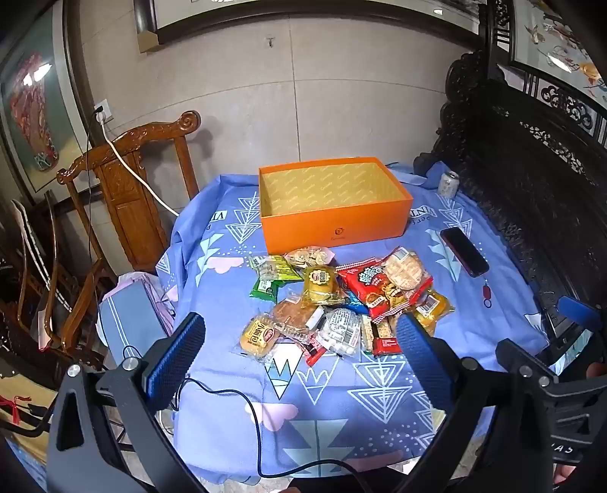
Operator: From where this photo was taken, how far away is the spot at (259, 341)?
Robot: 35.7 centimetres
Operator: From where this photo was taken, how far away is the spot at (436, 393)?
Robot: 6.3 centimetres
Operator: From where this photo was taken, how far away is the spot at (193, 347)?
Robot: 9.0 centimetres
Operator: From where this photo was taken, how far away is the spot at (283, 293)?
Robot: 46.3 centimetres
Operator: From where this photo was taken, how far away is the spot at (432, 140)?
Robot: 66.3 centimetres
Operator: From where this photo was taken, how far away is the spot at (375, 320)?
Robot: 34.1 centimetres
